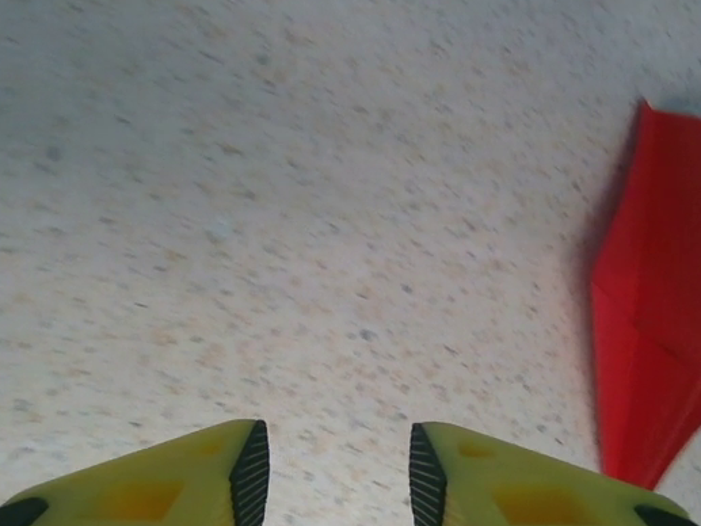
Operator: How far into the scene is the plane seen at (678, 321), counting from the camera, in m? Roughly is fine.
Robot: It's 0.25 metres away.
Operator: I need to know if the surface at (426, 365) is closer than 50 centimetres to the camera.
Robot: Yes
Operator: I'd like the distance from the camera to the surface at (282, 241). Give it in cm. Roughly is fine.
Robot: About 21 centimetres.
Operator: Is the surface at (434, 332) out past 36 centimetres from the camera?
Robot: No
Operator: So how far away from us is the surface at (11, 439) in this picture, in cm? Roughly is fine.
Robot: 18 centimetres, roughly.
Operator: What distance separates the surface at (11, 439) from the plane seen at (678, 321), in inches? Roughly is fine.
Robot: Somewhere around 11 inches.
